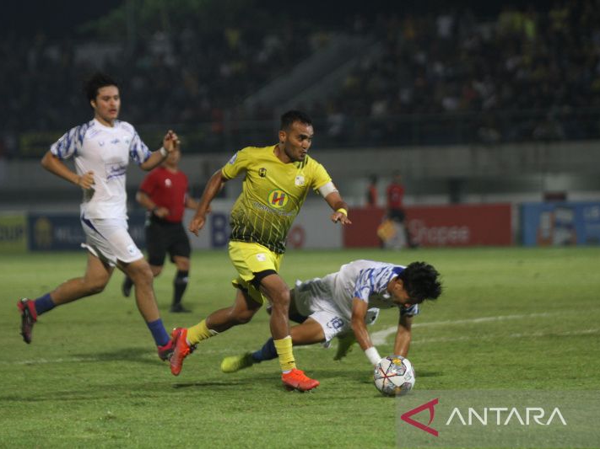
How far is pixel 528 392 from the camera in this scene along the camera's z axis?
13443mm

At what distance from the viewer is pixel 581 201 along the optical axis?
187 feet

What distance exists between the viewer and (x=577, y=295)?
28341 mm

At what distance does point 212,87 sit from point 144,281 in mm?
59373

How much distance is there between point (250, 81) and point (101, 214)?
59.5 m

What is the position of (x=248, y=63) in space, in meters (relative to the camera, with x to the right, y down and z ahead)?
(-1.90, -5.94, 77.18)

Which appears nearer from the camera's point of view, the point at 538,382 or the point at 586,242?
the point at 538,382

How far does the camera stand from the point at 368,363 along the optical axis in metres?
17.1

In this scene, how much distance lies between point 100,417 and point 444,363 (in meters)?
4.72

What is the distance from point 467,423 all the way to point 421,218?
48.2 meters

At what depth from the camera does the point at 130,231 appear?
64.3m

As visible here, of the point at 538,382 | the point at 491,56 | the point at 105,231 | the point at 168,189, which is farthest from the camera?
the point at 491,56

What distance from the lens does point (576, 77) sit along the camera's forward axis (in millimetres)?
61372

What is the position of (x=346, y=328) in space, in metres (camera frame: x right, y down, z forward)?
(0.36, 0.80, 16.19)

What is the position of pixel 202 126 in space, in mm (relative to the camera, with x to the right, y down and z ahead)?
(-3214, -3214, 68802)

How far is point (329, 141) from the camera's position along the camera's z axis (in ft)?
218

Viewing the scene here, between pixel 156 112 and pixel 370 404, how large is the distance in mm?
62675

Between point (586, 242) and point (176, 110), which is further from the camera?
point (176, 110)

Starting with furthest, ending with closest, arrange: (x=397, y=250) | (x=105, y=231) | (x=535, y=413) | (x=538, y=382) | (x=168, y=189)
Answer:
(x=397, y=250), (x=168, y=189), (x=105, y=231), (x=538, y=382), (x=535, y=413)

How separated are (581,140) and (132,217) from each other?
13959mm

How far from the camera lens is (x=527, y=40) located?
214ft

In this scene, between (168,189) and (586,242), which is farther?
(586,242)

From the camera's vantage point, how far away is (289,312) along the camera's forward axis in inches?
677
